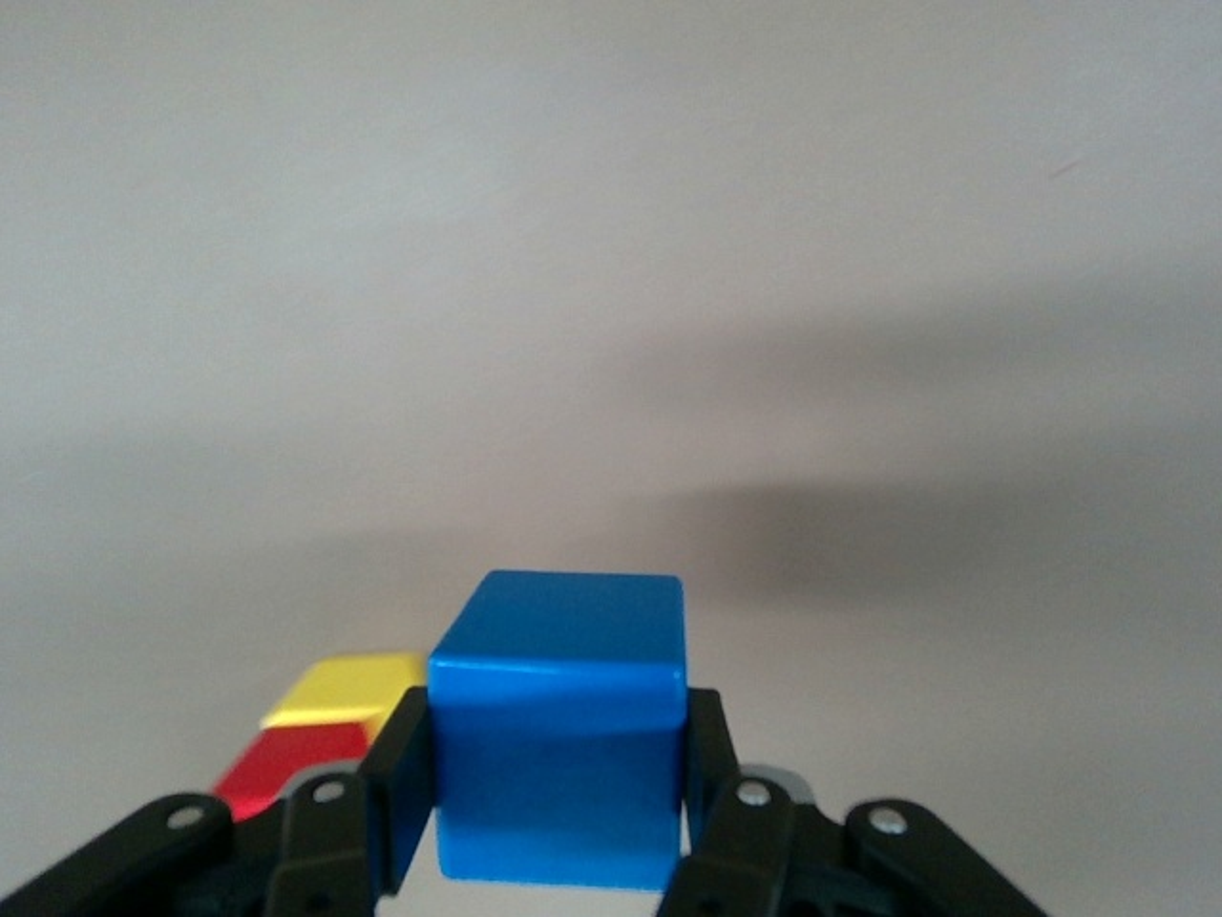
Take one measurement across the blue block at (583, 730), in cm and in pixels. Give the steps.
Real size ≈ 4.6 cm
Opposite edges: (432, 726), (682, 733)
Size in the image = √((682 - 432)² + (733 - 726)²) = 250 px
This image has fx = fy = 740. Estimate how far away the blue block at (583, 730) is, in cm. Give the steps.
Depth = focal length · real size / size in the image = 740 · 4.6 / 250 = 13.6 cm
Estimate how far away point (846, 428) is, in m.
0.303
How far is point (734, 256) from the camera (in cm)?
28.9
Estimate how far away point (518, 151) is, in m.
0.286
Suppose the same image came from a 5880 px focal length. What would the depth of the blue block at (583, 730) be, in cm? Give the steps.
Depth = focal length · real size / size in the image = 5880 · 4.6 / 250 = 108.2 cm
